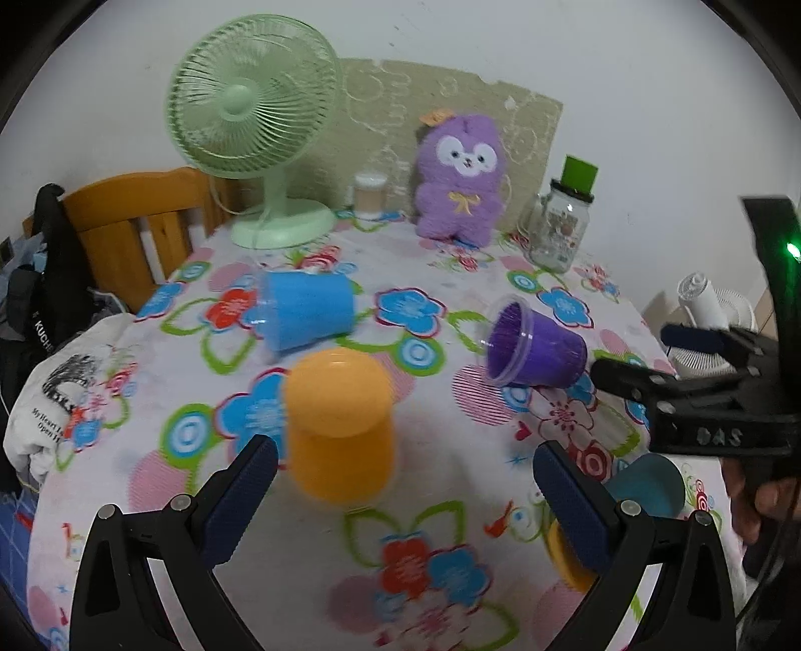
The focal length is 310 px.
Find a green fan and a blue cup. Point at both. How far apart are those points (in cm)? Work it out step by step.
Green fan: pixel (268, 118), depth ≈ 23.7 cm
Blue cup: pixel (301, 308), depth ≈ 22.0 cm
Difference across the image ≈ 22.8 cm
Depth difference = 23.7 − 22.0 = 1.7 cm
Straight-line distance = √(difference across the image² + depth difference²) = √(22.8² + 1.7²) = 22.9 cm
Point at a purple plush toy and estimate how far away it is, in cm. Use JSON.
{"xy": [460, 159], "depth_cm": 38.0}
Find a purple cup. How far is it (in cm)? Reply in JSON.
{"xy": [526, 349], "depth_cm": 21.1}
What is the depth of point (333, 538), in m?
0.155
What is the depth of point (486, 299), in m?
0.350
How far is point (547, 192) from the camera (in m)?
0.475
